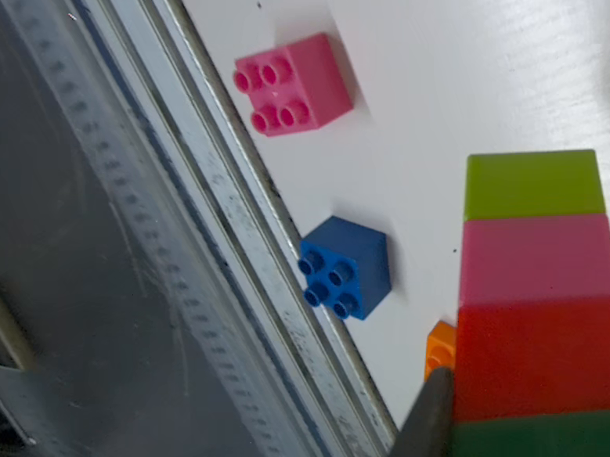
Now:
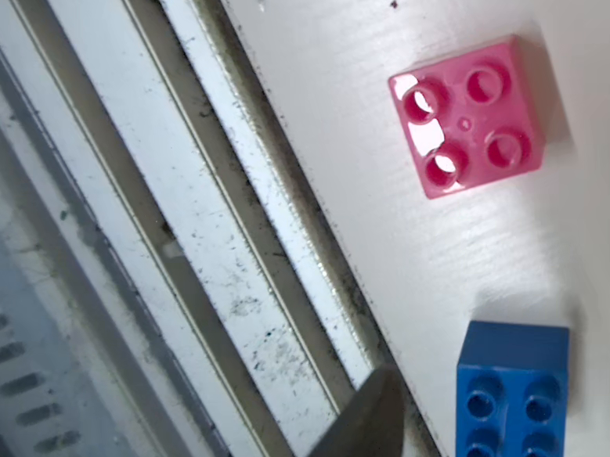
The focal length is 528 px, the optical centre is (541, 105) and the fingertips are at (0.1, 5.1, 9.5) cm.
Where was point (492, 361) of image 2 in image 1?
[317, 242]
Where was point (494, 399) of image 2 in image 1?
[313, 265]
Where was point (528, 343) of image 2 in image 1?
[356, 235]
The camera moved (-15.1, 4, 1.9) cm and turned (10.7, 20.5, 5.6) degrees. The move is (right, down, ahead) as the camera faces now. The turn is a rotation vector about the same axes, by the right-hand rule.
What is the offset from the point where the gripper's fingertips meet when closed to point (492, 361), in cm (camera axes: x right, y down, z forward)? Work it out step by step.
In image 1: (317, 242)
Lens distortion: small
With the camera's turn undone = (317, 242) rotated by (-10.7, -20.5, -5.6) degrees = (31, 453)
Disparity in x = 31 - 492 = -461 px
Pixels from centre = 31 - 541 = -510 px
Depth = (focal length * move right - pixels from centre * move ahead) / disparity = (528 * (-15.1) - (-510) * 1.9) / (-461) = (-7972.8 - (-969)) / (-461) = -7003.8 / (-461) = 15.2 cm
Right of the camera: about -1.4 cm
Down from the camera: about 6.9 cm
From the fingertips = (right, down, depth) - fingertips = (-1.4, 6.9, 15.2) - (0.1, 5.1, 9.5) = (-1.5, 1.8, 5.7) cm
Between the fingers? no
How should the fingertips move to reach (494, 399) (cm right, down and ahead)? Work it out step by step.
In image 1: (313, 265)
Lens distortion: small
With the camera's turn undone = (313, 265) rotated by (-10.7, -20.5, -5.6) degrees = (23, 490)
Disparity in x = 23 - 494 = -471 px
Pixels from centre = 23 - 541 = -518 px
Depth = (focal length * move right - pixels from centre * move ahead) / disparity = (528 * (-15.1) - (-518) * 1.9) / (-471) = (-7972.8 - (-984.2)) / (-471) = -6988.6 / (-471) = 14.8 cm
Right of the camera: about -1.3 cm
Down from the camera: about 7.7 cm
From the fingertips = (right, down, depth) - fingertips = (-1.3, 7.7, 14.8) - (0.1, 5.1, 9.5) = (-1.4, 2.6, 5.3) cm
Between the fingers? no
